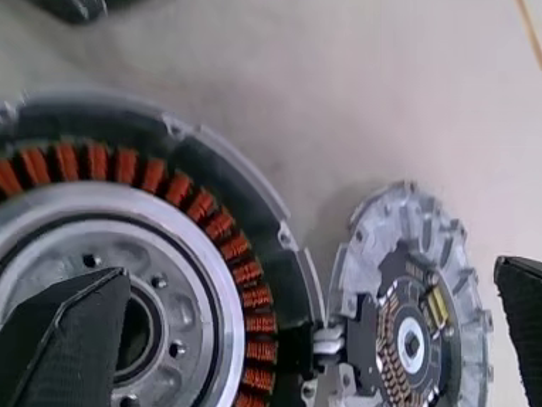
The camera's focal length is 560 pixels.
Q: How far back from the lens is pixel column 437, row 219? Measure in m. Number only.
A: 0.199
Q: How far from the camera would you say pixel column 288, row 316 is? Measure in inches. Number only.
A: 5.8
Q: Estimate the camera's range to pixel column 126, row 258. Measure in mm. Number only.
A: 128
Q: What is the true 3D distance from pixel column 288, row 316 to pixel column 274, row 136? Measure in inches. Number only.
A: 2.4
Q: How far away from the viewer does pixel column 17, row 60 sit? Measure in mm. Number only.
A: 134
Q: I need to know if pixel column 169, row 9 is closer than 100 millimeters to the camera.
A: no
